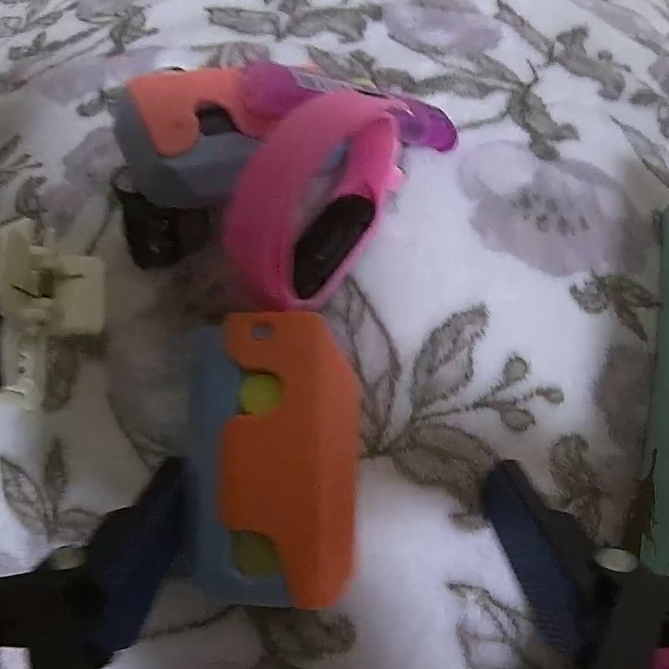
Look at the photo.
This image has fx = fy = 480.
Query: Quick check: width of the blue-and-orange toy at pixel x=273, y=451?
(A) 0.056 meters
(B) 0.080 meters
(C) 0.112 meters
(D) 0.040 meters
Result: D
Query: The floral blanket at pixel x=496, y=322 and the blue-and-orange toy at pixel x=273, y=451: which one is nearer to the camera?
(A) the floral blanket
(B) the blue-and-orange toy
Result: B
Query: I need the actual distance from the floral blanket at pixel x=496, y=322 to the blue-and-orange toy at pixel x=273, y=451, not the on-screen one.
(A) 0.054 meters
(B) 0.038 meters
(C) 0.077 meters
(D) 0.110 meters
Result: C
